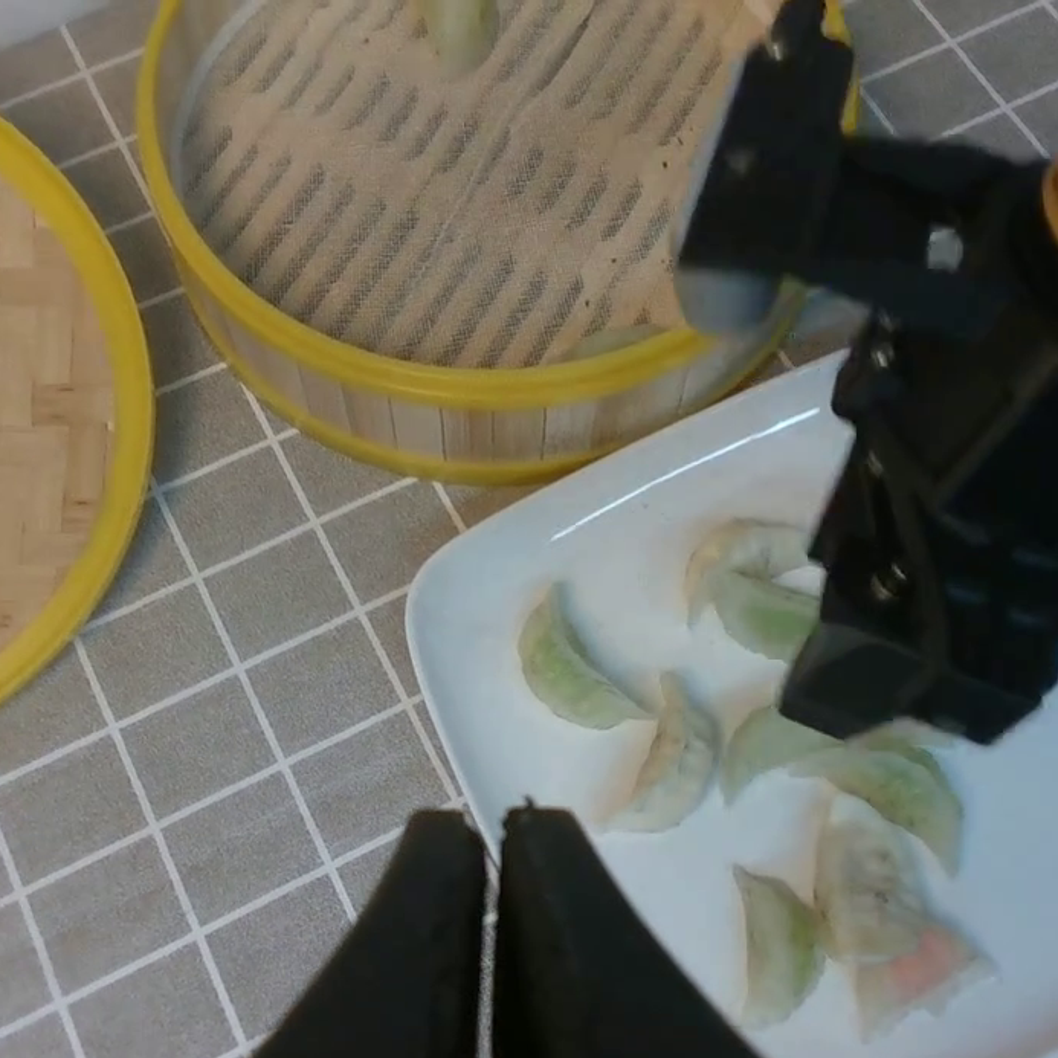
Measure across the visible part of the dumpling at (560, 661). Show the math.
Actual size ≈ 4.5 cm
Endpoints: (529, 617), (608, 727)
Size in the image = sqrt((608 - 529)^2 + (727 - 617)^2) = 135 px
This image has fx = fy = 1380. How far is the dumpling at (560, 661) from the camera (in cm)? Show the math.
Depth = focal length * actual size / size in the image = 1380 * 4.5 / 135 = 46.0 cm
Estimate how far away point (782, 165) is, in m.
0.273
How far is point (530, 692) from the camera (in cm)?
47.0
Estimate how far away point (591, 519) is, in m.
0.490
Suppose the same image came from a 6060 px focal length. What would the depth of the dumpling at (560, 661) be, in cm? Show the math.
Depth = focal length * actual size / size in the image = 6060 * 4.5 / 135 = 202.0 cm
